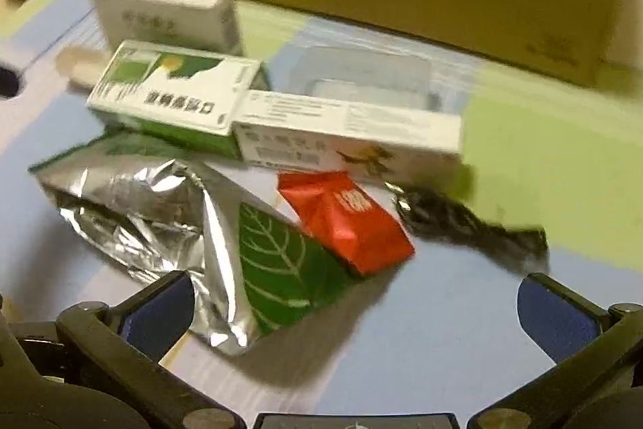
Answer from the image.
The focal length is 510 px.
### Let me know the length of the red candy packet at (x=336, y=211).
It measures roughly 2.7 inches.

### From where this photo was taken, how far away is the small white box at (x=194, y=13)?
The small white box at (x=194, y=13) sits about 12.0 inches away.

